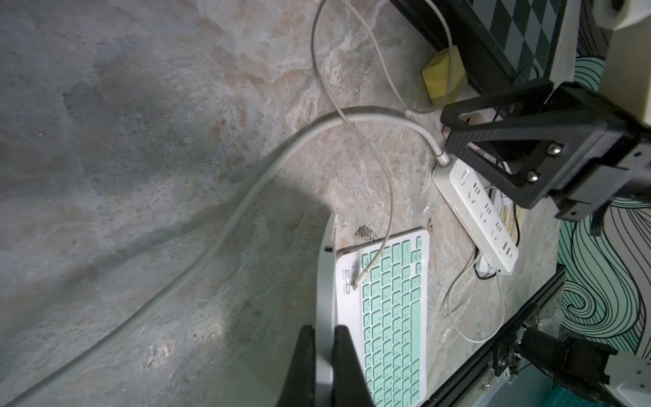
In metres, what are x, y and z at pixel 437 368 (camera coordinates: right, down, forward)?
(0.177, 0.230, 0.348)

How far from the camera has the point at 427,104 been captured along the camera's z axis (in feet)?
0.902

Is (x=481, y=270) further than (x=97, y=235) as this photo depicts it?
Yes

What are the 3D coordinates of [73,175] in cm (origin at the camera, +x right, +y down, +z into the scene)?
(-14.4, -1.7, 13.2)

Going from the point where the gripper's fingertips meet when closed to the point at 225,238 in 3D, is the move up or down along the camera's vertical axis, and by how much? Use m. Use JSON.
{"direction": "up", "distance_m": 0.027}

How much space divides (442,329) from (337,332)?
0.341 meters

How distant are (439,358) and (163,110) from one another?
0.446 m

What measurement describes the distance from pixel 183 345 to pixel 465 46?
1.294ft

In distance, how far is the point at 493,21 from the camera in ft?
0.846

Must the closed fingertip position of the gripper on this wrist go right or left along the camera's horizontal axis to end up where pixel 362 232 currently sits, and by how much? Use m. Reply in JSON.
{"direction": "right", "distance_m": 0.044}

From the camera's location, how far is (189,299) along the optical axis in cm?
16.8

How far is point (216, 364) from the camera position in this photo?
0.182 metres

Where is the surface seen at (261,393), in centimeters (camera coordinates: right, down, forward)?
(-5.4, 15.7, 20.5)

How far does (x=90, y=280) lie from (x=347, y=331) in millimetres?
161

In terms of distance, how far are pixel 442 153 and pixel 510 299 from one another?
15.32 inches

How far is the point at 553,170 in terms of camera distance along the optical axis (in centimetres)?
16.7

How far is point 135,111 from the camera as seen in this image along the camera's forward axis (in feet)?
0.468

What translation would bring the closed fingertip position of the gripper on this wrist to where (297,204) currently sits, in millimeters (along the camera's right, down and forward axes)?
(-22, -52, 109)

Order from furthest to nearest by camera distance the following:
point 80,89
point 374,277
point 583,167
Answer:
point 374,277, point 583,167, point 80,89

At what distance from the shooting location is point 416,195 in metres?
0.284

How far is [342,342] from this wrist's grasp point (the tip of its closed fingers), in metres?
0.016

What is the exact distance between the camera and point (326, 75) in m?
0.205

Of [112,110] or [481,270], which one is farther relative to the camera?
[481,270]

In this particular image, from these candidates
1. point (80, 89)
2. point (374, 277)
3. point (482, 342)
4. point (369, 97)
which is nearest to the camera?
point (80, 89)

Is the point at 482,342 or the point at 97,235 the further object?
the point at 482,342

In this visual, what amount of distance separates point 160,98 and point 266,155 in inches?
2.97

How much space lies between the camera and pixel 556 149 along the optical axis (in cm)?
16.3
